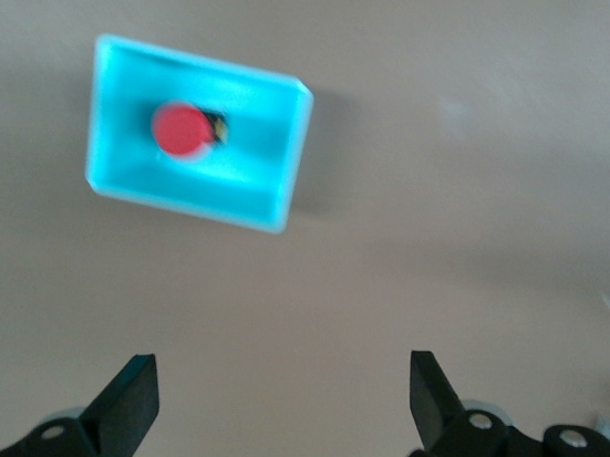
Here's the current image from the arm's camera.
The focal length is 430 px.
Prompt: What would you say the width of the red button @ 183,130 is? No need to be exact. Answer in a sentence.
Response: For the red button @ 183,130, the width is 4 centimeters.

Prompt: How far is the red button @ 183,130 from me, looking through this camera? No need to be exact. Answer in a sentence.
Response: From the lens, the red button @ 183,130 is about 29 centimeters away.

